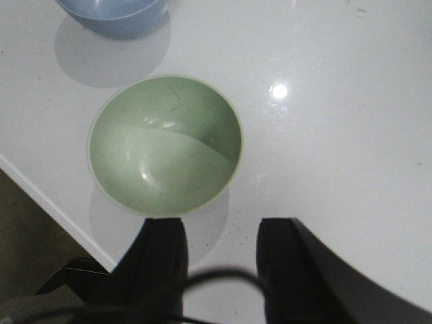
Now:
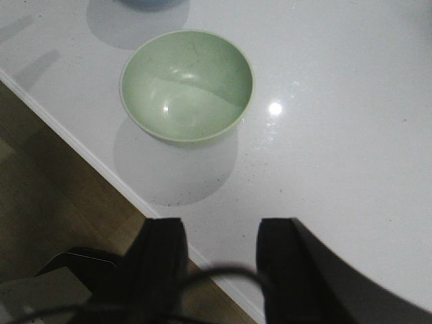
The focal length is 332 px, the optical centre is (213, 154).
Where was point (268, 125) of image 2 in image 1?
[262, 174]
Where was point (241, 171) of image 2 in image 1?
[233, 232]
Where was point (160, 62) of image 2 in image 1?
[135, 111]
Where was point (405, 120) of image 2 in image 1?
[419, 162]
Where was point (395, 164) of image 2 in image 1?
[409, 217]
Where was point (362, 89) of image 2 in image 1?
[369, 125]
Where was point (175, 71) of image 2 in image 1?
[153, 119]
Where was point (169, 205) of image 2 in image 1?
hidden
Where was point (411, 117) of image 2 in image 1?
[426, 159]
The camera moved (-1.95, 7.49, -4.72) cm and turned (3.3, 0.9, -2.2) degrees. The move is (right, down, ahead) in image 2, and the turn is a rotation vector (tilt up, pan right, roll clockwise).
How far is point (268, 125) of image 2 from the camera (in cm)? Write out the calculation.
Same point in image 1: (262, 174)
Lens distortion: small
With the camera's turn undone = (262, 174) rotated by (-3.3, -0.9, 2.2) degrees = (256, 195)
Shift in y = 195 - 125 = 70 px
Pixels from centre = 195 - 154 = 41 px
Depth = (focal length × move down - pixels from centre × move ahead) / shift = (332 × 7.49 - 41 × (-4.72)) / 70 = (2486.68 - (-193.52)) / 70 = 2680.2 / 70 = 38.3 cm
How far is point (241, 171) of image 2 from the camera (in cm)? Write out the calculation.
Same point in image 1: (233, 232)
Lens distortion: small
With the camera's turn undone = (233, 232) rotated by (-3.3, -0.9, 2.2) degrees = (225, 253)
Shift in y = 253 - 171 = 82 px
Pixels from centre = 253 - 154 = 99 px
Depth = (focal length × move down - pixels from centre × move ahead) / shift = (332 × 7.49 - 99 × (-4.72)) / 82 = (2486.68 - (-467.28)) / 82 = 2953.96 / 82 = 36.0 cm
